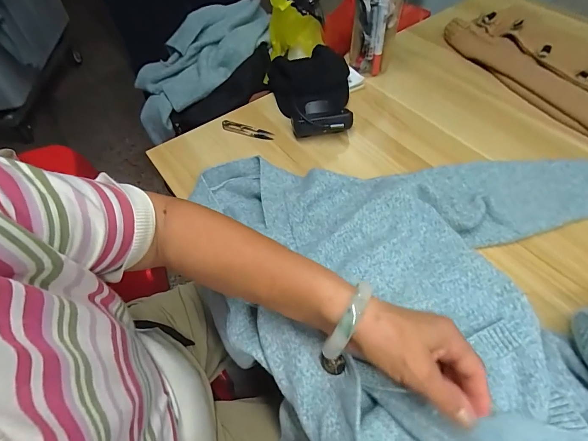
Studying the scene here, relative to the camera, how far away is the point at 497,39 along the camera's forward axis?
29.21 inches

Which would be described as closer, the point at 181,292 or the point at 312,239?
the point at 312,239

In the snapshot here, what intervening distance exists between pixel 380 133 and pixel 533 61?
354mm

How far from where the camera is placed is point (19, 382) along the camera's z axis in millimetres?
179

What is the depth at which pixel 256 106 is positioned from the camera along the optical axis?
66.7 centimetres

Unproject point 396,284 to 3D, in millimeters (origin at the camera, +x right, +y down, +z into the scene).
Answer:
(111, 70, 379)

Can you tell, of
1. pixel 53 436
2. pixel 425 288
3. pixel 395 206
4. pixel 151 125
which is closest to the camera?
pixel 53 436

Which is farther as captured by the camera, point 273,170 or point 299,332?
point 273,170

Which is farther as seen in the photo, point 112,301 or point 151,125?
point 151,125

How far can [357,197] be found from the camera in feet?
1.605

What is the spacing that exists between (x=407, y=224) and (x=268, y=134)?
12.31 inches

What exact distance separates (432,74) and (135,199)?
2.068ft

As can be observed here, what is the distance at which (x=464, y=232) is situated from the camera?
47.8 cm

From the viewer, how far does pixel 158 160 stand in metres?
0.583

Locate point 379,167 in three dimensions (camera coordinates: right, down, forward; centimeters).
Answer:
(14.7, -9.2, 60.6)

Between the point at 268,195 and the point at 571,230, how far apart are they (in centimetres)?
42.2

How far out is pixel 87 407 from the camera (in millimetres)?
212

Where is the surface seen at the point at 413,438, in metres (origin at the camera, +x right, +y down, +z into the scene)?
(0.101, 0.186, 0.297)

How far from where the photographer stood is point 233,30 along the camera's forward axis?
855 millimetres

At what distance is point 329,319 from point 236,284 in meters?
0.091

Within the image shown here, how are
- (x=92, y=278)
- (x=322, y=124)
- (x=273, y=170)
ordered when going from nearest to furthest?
(x=92, y=278) < (x=273, y=170) < (x=322, y=124)

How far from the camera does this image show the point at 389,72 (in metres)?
0.711

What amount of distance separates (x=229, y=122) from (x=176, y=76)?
14.30 inches
